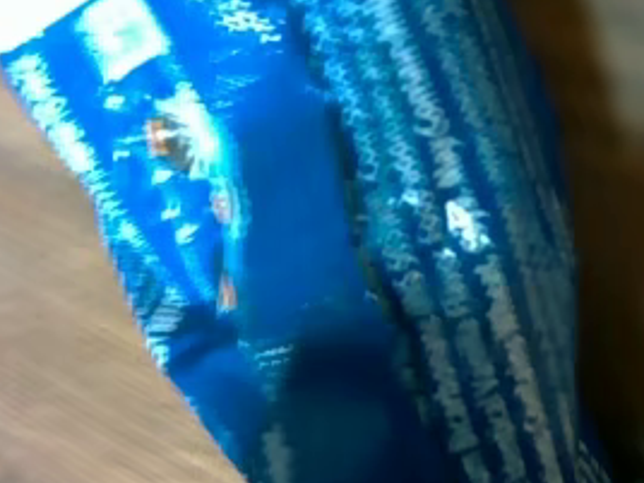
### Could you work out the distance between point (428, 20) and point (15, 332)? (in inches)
5 in

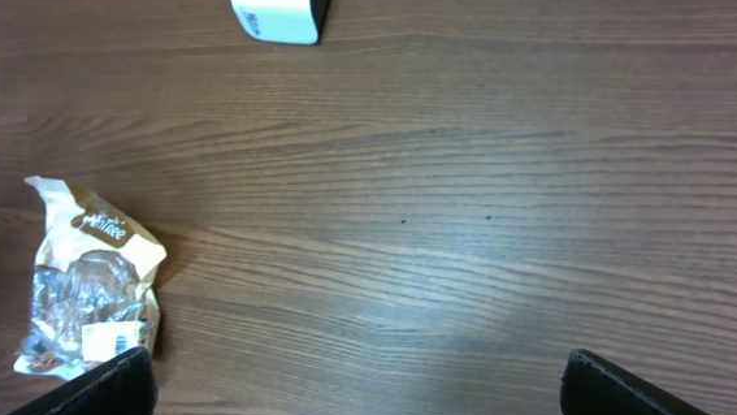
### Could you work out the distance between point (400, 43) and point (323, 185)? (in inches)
7 in

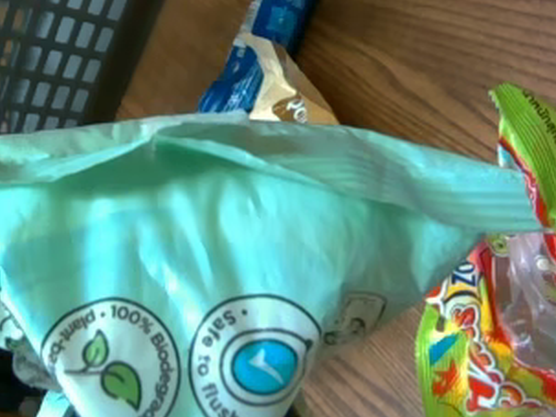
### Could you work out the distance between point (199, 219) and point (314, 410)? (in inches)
14 in

